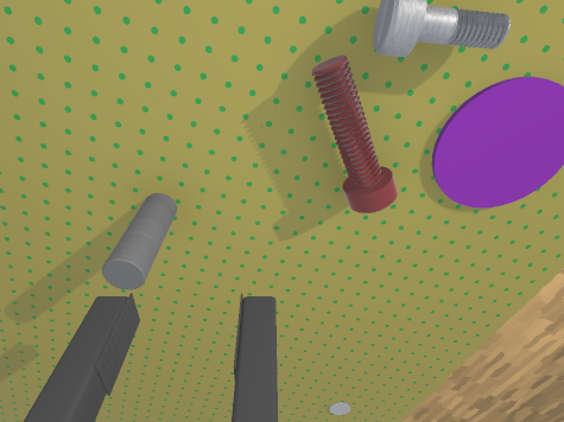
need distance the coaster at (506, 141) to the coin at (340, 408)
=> Somewhere around 32.6 cm.
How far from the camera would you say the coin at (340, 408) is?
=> I'd estimate 38.1 cm.
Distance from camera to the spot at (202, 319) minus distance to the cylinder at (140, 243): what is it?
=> Just about 11.5 cm.
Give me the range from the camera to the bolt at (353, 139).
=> 18.8 cm from the camera.
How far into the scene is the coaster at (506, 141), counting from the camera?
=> 21.0 cm.
